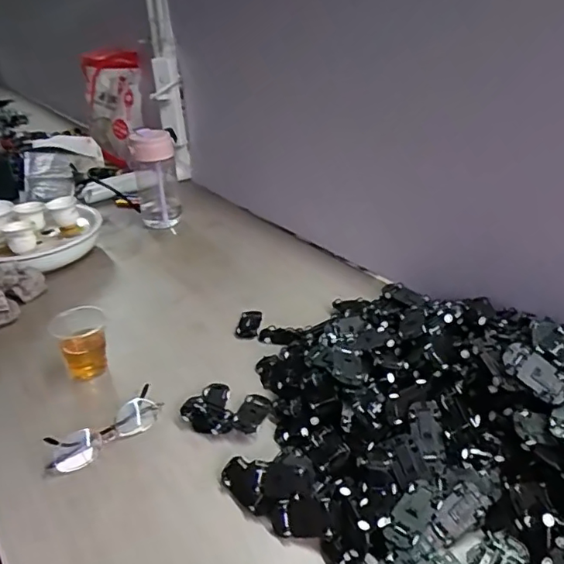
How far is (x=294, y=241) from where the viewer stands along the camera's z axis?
3.214ft

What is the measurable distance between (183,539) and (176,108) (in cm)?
90.1

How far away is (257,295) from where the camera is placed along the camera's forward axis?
2.696ft

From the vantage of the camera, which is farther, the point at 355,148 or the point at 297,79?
the point at 355,148

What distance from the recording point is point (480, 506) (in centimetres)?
47.2

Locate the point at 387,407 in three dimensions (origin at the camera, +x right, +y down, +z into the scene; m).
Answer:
(0.101, 0.119, 0.513)

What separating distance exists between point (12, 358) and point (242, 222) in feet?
1.598

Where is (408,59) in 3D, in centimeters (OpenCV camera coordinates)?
(24.8, -43.6, 105.8)

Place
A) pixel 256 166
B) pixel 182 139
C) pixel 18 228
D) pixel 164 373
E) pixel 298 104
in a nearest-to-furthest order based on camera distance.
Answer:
pixel 164 373
pixel 18 228
pixel 298 104
pixel 182 139
pixel 256 166

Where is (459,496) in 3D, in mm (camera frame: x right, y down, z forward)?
(156, 190, 477)

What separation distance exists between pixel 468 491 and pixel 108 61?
1.199 meters

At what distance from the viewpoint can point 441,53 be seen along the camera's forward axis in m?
1.131

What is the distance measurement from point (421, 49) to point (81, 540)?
99.3 centimetres

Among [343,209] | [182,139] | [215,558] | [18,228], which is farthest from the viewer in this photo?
[343,209]

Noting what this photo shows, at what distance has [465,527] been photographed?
1.540 ft

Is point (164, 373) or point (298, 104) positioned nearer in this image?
point (164, 373)

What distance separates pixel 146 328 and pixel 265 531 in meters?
0.409

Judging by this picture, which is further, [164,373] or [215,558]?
[164,373]

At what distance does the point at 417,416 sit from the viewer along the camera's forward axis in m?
0.523

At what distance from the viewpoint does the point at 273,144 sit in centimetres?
121.7

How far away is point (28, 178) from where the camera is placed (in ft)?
3.930

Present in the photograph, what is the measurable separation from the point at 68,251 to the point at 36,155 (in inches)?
17.88

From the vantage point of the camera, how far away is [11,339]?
76.4cm
